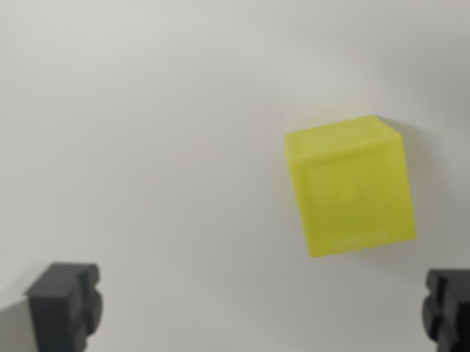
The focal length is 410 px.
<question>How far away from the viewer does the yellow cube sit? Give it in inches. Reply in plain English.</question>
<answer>Measured from the camera, the yellow cube is 7.9 in away.</answer>
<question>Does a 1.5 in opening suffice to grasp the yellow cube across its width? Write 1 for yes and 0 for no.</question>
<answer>0</answer>
